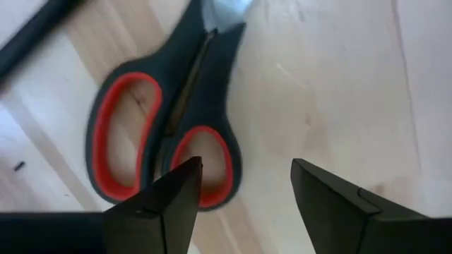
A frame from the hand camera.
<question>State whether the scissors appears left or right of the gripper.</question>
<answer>left</answer>
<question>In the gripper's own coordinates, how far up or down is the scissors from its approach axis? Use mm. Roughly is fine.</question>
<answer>56 up</answer>
